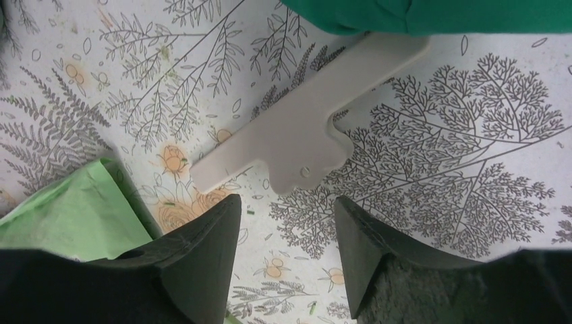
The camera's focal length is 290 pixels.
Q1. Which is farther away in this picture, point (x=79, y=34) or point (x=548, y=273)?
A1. Point (x=79, y=34).

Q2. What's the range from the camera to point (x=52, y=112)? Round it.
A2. 20 cm.

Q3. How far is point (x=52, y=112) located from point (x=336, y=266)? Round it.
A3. 22 cm.

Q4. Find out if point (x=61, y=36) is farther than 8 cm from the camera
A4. Yes.

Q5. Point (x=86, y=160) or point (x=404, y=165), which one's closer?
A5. Point (x=404, y=165).

